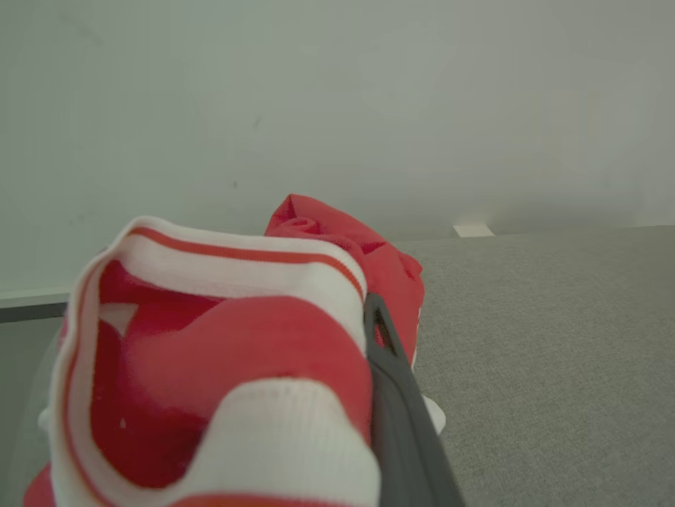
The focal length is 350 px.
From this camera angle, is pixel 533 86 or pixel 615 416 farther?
pixel 533 86

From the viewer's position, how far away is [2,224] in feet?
1.425

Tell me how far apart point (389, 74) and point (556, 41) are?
7.62 inches

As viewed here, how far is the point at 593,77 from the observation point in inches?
16.23

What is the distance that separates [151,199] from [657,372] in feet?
1.729

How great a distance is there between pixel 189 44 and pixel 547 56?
0.381 metres

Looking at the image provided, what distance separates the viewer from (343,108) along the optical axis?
402 millimetres

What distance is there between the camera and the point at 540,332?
222 mm

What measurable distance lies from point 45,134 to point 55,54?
0.286ft

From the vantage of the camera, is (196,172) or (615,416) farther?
(196,172)

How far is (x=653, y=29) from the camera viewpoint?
0.377m

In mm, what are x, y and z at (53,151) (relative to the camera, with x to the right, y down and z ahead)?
(-301, -108, 385)

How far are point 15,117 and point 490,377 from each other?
48.5 cm

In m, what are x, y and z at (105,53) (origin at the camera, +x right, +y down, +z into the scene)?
(-0.210, -0.181, 0.331)

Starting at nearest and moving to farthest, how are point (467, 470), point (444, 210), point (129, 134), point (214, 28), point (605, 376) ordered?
point (467, 470) → point (605, 376) → point (214, 28) → point (129, 134) → point (444, 210)

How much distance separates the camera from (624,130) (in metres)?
0.476

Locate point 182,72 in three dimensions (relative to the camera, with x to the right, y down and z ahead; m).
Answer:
(-0.149, -0.174, 0.353)

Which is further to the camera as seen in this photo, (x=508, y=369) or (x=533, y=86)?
(x=533, y=86)

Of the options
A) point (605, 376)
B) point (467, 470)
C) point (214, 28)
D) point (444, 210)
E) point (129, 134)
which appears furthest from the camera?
point (444, 210)

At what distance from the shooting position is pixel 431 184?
0.503 metres

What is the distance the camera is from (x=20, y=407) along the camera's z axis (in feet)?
1.570

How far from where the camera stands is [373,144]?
441 mm

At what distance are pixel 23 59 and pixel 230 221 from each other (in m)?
0.251
